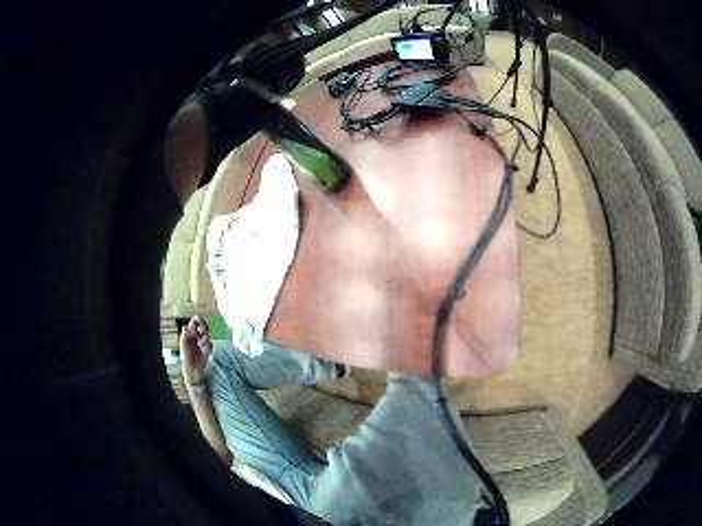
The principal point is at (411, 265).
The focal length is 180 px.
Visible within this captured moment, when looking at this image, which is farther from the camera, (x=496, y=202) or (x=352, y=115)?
(x=352, y=115)

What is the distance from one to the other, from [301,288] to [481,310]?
0.810 feet

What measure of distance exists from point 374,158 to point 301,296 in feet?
0.762

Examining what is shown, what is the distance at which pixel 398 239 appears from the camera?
20.6 centimetres

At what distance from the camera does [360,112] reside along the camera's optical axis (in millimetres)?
250

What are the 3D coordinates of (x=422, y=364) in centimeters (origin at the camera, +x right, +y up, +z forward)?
(1.2, -11.3, 18.4)

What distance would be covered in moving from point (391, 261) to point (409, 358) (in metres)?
0.113

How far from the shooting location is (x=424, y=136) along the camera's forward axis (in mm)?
219

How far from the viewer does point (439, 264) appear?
0.632ft

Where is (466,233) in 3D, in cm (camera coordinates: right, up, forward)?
(6.0, 3.5, 19.1)

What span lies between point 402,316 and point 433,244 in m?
0.087

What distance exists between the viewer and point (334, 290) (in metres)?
0.218

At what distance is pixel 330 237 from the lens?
23.2 centimetres

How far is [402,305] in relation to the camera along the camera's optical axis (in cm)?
19.5

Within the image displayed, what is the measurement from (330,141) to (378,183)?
174mm

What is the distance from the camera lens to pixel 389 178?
0.724 feet

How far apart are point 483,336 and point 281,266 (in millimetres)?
291

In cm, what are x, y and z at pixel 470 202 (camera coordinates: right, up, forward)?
(6.8, 7.2, 19.3)

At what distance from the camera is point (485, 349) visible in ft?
0.554
